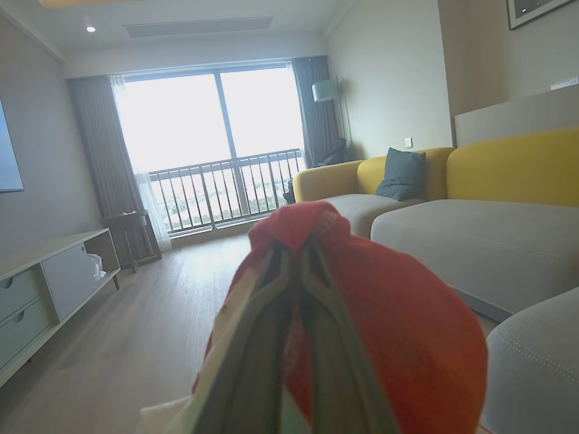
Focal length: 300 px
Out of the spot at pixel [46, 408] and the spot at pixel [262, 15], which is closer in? spot at pixel [46, 408]
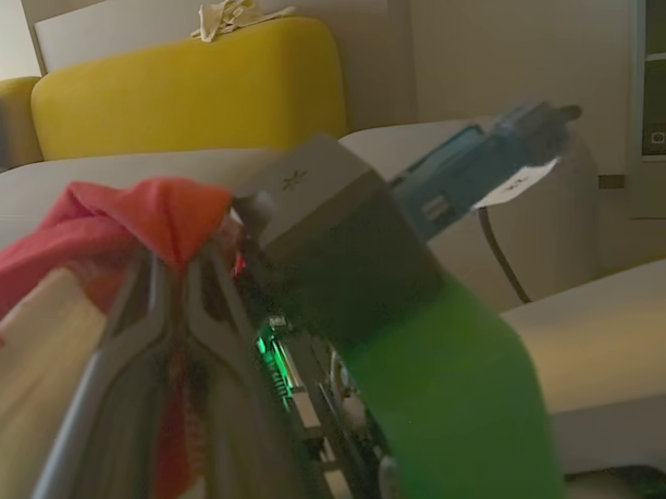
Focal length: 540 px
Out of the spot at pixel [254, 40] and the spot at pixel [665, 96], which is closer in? spot at pixel [254, 40]
